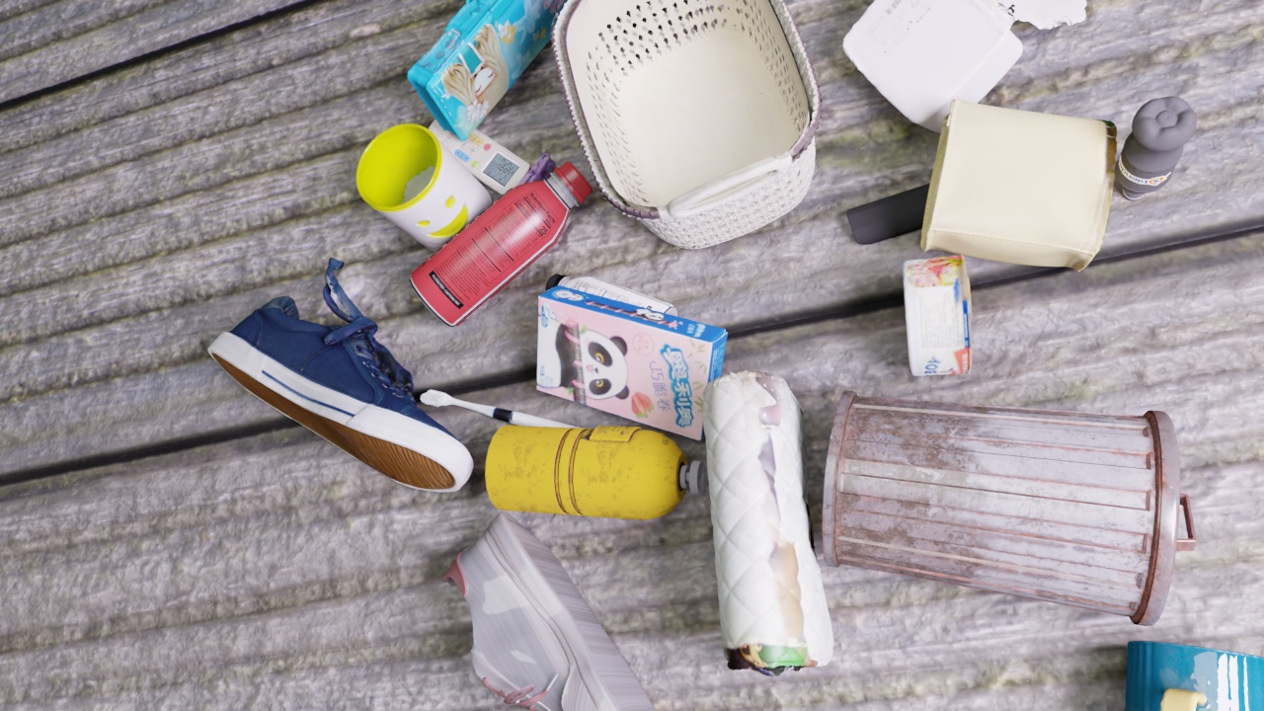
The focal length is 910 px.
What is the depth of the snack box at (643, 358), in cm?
72.4
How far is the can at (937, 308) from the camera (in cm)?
65.3
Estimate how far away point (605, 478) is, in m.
0.672
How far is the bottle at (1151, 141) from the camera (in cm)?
62.6
